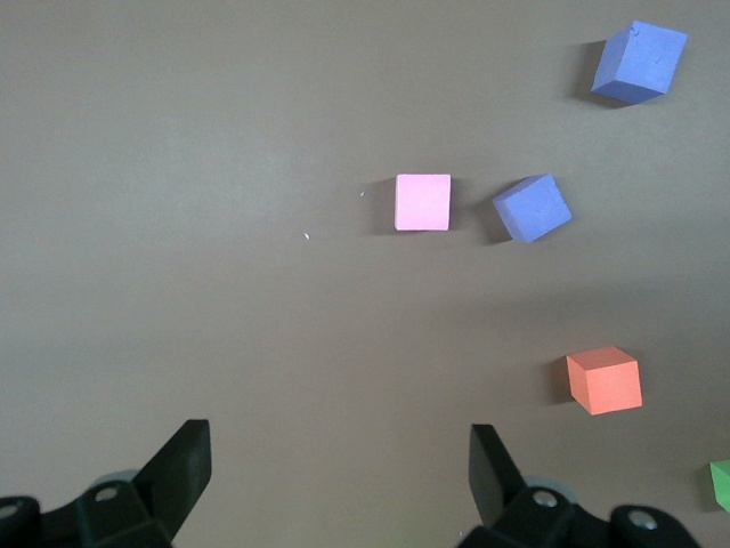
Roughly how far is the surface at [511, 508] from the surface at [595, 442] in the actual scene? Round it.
around 61cm
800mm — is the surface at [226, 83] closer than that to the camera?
yes
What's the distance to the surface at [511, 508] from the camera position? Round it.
around 10cm
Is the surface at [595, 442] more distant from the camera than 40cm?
yes
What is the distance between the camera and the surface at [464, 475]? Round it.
around 62cm
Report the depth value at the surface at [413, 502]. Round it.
around 63cm
